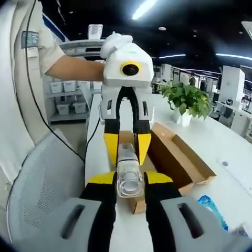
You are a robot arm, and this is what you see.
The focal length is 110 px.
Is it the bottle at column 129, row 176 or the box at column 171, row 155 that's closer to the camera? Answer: The bottle
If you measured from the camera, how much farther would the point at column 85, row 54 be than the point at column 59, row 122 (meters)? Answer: 0.54 meters
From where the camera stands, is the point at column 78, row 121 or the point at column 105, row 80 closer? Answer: The point at column 105, row 80
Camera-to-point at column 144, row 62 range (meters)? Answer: 0.13 meters
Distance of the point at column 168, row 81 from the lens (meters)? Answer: 5.51 meters
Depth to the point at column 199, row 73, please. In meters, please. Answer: 4.42 meters
